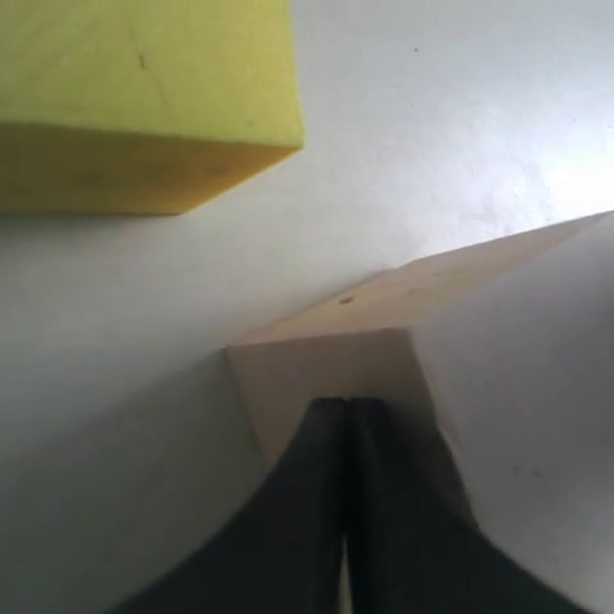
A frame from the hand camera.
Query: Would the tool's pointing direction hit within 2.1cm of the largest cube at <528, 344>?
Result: No
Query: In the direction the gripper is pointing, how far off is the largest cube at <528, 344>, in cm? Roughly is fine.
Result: About 1cm
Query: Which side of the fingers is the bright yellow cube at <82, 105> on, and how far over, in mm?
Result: 43mm left
